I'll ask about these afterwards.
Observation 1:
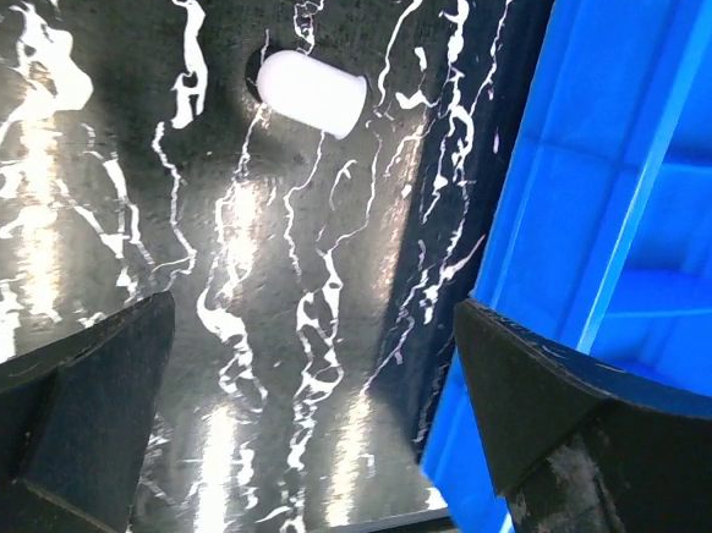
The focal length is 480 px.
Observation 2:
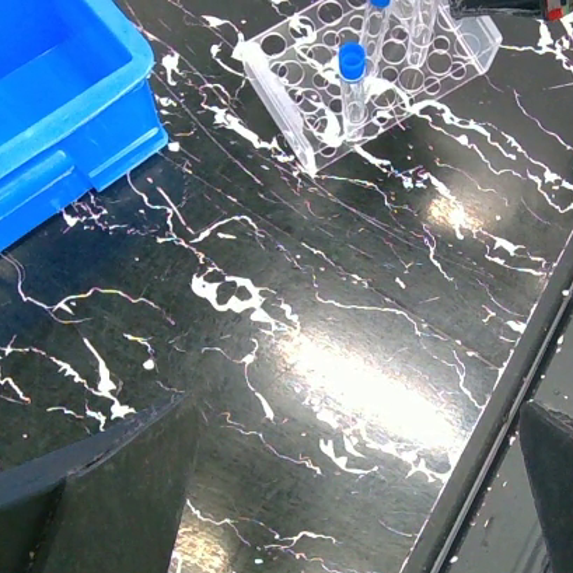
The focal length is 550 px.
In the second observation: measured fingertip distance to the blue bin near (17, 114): 31 cm.
